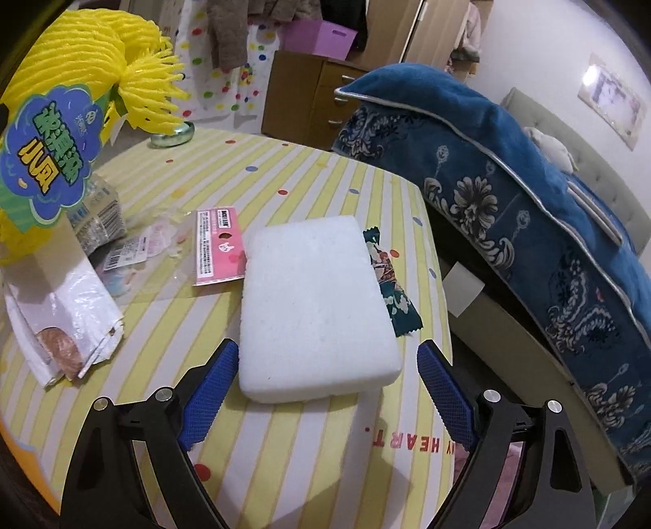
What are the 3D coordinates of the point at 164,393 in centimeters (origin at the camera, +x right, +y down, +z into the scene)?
(-5.5, 3.9, 6.4)

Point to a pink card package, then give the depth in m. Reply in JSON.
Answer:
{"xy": [218, 248], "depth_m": 0.162}

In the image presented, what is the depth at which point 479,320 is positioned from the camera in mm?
482

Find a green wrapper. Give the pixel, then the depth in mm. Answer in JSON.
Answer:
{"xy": [391, 289], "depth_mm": 155}

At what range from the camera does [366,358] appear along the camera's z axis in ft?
0.317

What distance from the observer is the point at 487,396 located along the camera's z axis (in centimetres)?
6.5

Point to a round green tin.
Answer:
(173, 136)

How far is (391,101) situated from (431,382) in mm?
446

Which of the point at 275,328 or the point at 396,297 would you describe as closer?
the point at 275,328

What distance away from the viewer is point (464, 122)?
31.4 centimetres

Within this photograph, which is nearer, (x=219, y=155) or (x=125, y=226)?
(x=125, y=226)

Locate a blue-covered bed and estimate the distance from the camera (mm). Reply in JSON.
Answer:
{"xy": [509, 183], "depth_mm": 307}

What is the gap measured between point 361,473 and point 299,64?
153.1cm

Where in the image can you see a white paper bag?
[69,322]

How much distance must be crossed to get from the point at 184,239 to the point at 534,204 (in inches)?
18.07

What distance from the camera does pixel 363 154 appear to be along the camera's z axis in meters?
0.487

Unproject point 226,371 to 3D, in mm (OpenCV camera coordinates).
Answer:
(-43, 40, 94)

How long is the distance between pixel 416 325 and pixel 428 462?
9.0 centimetres

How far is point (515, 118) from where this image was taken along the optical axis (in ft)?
4.476

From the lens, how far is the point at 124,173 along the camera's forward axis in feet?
0.676

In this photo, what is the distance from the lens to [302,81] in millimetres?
1030

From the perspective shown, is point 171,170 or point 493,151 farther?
point 493,151

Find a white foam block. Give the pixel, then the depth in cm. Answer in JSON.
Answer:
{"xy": [313, 301], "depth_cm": 11.4}
